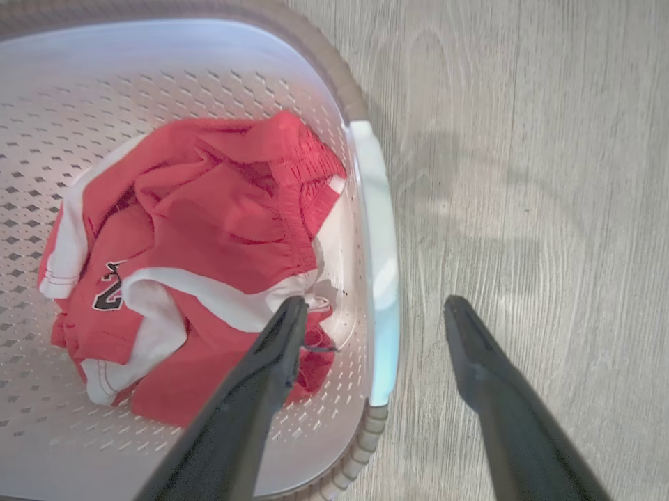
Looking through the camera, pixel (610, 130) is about 25.2 centimetres away.
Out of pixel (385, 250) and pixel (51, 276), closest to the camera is pixel (385, 250).
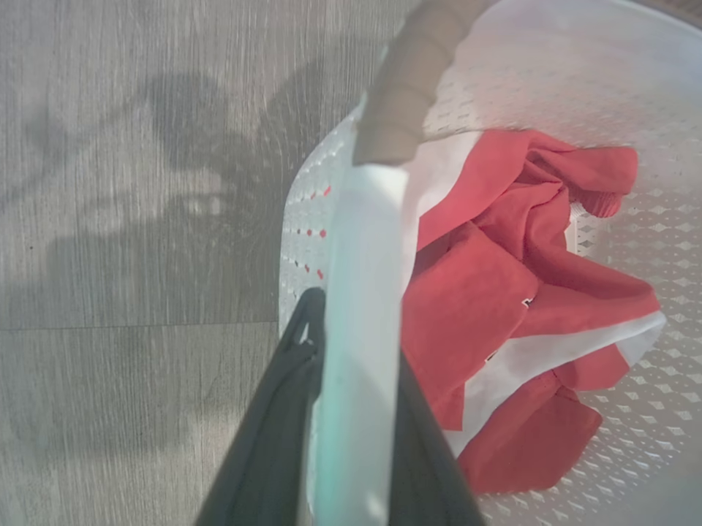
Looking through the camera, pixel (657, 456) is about 21.3 centimetres away.
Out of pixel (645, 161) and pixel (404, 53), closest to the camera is pixel (404, 53).
